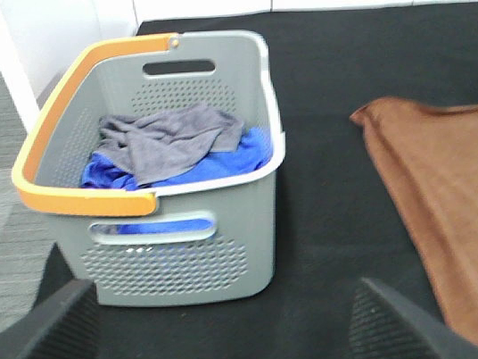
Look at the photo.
To center on the orange handle seen at (x=48, y=117), the arm must translate left.
The gap from the gripper tips to the grey basket seen at (x=184, y=259) is around 0.336 m.
Depth-wise, along the approach, the orange handle seen at (x=48, y=117) lies in front of the fingers by 0.403 m.
